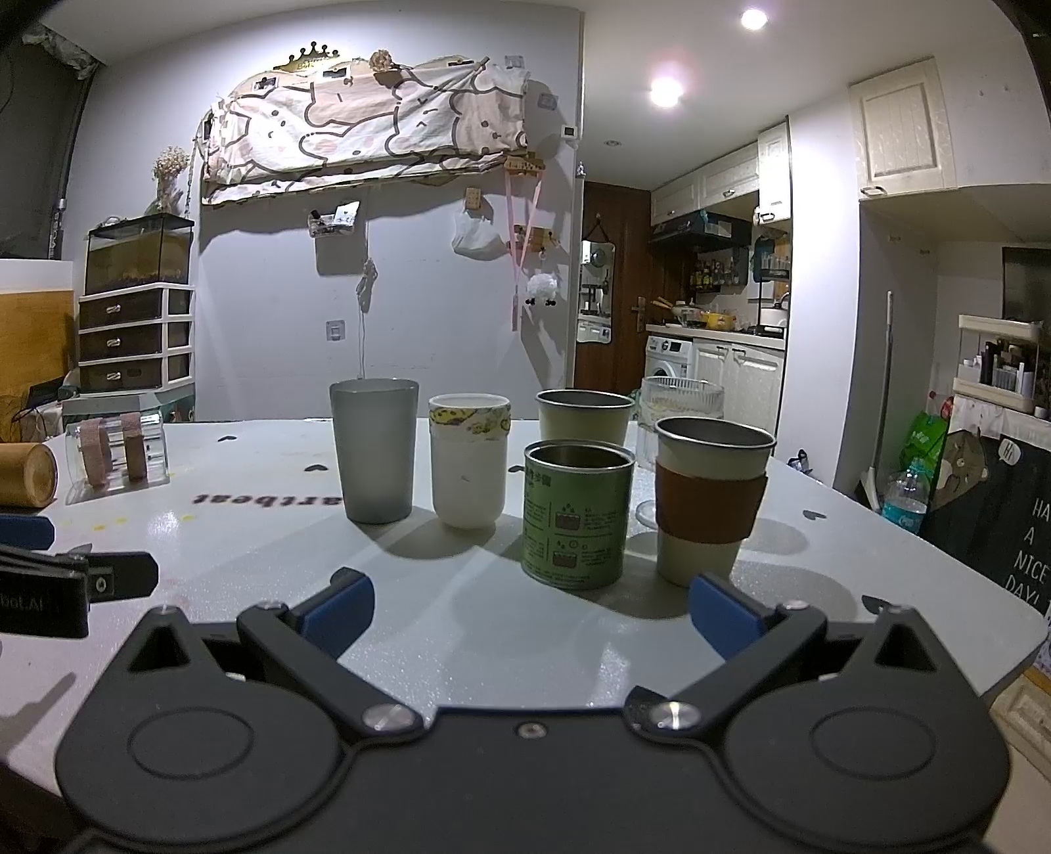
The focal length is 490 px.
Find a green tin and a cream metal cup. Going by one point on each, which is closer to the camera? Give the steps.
Green tin: at (577, 513), depth ≈ 29.9 cm
Cream metal cup: at (584, 417), depth ≈ 37.3 cm
Depths: 29.9 < 37.3
Closer to the camera: green tin
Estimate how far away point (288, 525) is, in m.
0.374
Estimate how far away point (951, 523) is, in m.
1.099
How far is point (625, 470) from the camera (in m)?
0.301
